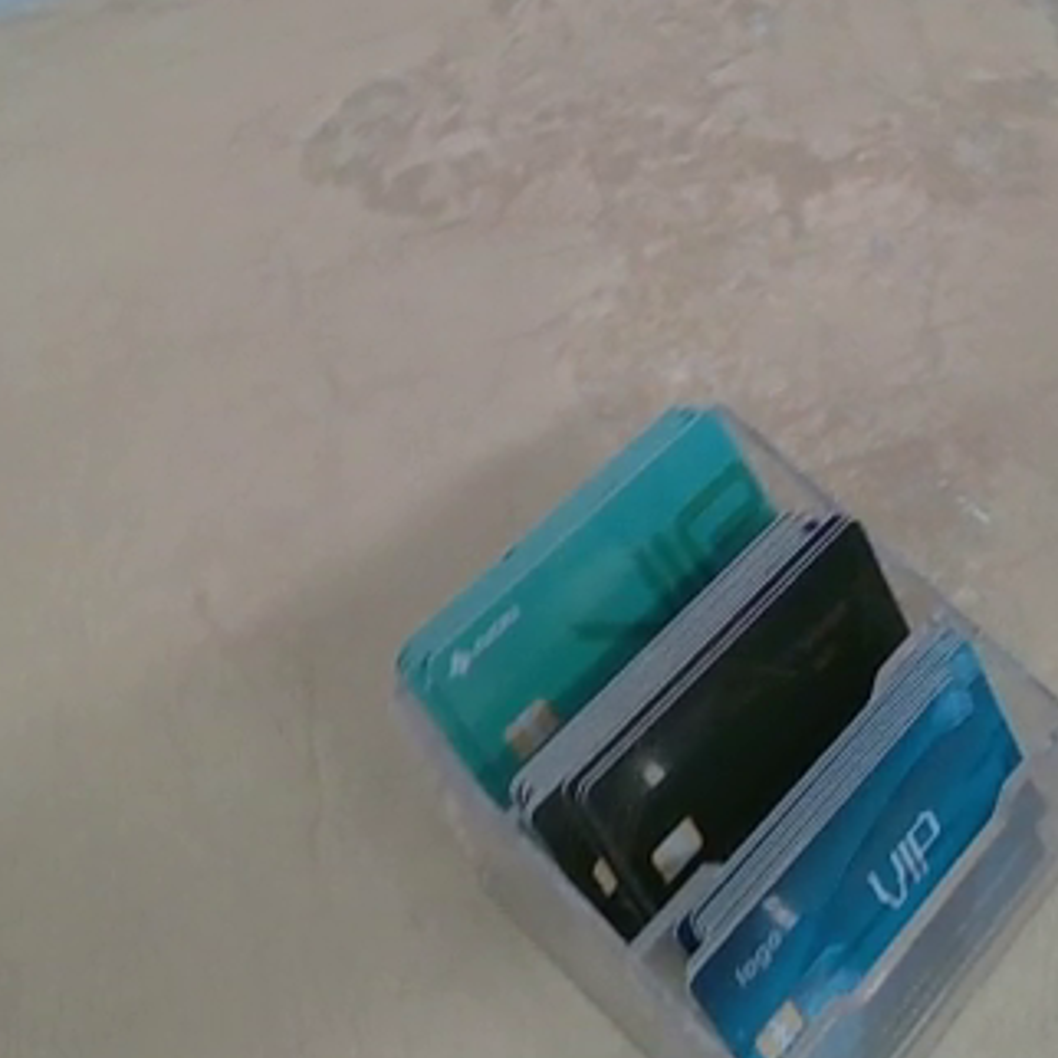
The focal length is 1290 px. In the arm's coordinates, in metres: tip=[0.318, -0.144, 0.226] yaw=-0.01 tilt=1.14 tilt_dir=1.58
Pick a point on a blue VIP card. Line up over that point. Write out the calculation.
Blue VIP card: at (855, 885)
Spot straight below the gripper: below the image
Gap right in the image: about 0.054 m
Gap up in the image: about 0.051 m
Image right, in the arm's axes = (cos(yaw), sin(yaw)) = (cos(-0.01), sin(-0.01)) = (1.000, -0.010)
Image up, in the arm's axes = (-sin(yaw), cos(yaw)) = (0.010, 1.000)
Move = gap right * image right + gap up * image up = 0.054 * (1.000, -0.010) + 0.051 * (0.010, 1.000) = (0.055, 0.050) m
Goal = tip + move = (0.318, -0.144) + (0.055, 0.050) = (0.373, -0.094) m
Distance to move = sqrt(0.055^2 + 0.050^2) = 0.074 m
Lined up already (within 0.02 m)? 0.074 >= 0.02, so no
